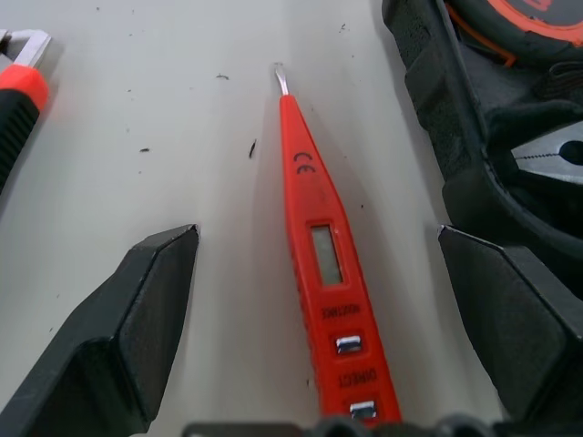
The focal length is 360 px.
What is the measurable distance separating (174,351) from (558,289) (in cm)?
8.4

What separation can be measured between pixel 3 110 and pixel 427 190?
5.05 inches

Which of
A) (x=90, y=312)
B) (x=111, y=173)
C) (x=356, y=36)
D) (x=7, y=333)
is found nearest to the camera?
(x=90, y=312)

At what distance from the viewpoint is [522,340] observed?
2.65 inches

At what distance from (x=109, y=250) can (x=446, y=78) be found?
4.16 inches

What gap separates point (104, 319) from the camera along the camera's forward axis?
0.06 metres

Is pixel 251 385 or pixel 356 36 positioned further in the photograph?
pixel 356 36

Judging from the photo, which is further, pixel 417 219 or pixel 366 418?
pixel 417 219

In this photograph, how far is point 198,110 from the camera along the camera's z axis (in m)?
0.12

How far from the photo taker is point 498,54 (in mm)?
113

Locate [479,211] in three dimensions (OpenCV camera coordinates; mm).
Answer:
(49, -2, 92)

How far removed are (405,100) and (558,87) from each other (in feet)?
0.15

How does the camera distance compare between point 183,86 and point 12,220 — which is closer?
point 12,220

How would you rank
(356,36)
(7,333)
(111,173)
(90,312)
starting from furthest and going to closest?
(356,36) > (111,173) > (7,333) > (90,312)

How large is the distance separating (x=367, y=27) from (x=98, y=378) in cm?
14.4

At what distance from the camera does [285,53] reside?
0.13 m

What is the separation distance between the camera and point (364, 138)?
0.12 metres

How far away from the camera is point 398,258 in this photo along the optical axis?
0.10 m

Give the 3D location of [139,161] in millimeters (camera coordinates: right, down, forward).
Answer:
(-47, -18, 110)

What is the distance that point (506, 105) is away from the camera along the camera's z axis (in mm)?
104

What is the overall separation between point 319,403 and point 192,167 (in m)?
0.07

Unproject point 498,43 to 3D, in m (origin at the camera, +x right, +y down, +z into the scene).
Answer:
(0.065, -0.056, 0.111)

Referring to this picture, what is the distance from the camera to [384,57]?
13.3 cm
